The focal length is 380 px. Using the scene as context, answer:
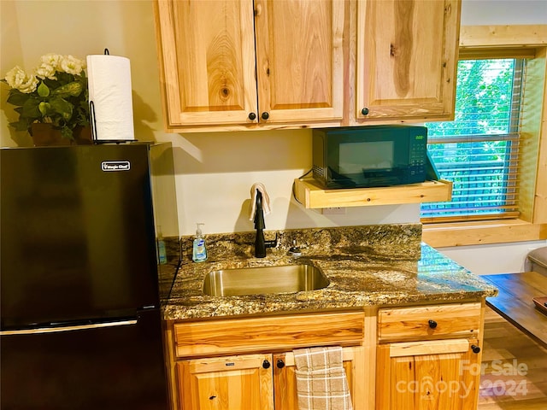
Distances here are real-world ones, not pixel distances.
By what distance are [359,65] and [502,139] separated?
2.20 meters

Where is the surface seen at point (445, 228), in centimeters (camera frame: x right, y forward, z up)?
(145, 319, -20)

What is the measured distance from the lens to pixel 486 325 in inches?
119

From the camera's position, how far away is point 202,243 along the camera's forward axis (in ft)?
6.58

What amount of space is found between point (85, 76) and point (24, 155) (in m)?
0.55

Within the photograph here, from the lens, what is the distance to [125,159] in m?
1.32

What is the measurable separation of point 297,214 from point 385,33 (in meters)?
1.01

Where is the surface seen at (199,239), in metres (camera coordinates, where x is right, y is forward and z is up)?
(-0.39, 2.01, -0.18)

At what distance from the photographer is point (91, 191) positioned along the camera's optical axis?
1.32m

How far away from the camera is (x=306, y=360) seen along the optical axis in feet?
5.04

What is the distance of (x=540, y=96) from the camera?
304 cm

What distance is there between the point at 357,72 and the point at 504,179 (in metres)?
2.34

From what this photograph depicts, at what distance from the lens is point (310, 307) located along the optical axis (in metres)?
1.50

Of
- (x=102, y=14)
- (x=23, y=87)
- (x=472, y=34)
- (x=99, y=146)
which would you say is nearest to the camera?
(x=99, y=146)

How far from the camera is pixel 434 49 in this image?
66.2 inches

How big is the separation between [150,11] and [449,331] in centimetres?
204

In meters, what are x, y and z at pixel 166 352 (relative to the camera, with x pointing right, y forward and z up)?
(-0.43, 1.52, -0.59)

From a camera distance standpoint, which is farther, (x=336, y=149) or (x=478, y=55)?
(x=478, y=55)

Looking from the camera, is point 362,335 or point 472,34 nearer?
point 362,335

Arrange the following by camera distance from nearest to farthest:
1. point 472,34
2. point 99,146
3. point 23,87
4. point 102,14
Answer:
point 99,146
point 23,87
point 102,14
point 472,34

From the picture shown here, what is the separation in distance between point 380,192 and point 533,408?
156cm

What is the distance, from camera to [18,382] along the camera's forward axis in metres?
1.39

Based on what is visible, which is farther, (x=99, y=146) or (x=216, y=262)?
(x=216, y=262)
